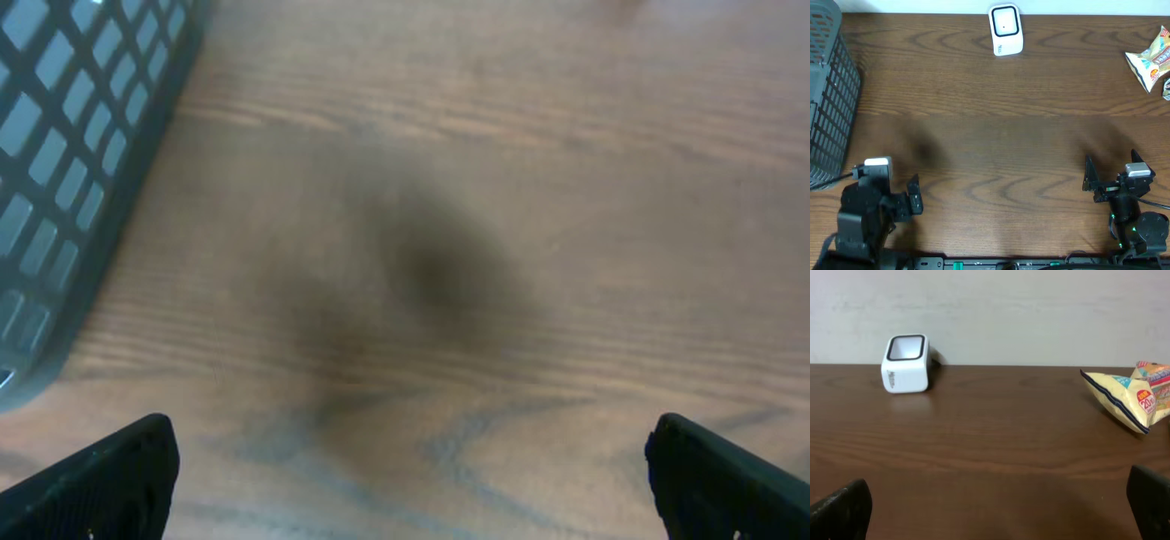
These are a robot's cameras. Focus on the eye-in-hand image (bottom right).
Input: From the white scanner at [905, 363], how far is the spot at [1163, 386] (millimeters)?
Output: roughly 448 millimeters
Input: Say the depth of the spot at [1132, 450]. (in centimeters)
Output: roughly 35.0 centimeters
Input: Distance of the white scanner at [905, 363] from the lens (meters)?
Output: roughly 0.482 meters
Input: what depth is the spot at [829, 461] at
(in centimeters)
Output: roughly 35.1 centimeters
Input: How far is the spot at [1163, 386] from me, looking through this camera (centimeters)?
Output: roughly 39.5 centimeters
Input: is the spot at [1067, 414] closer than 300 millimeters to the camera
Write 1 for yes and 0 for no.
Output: 0
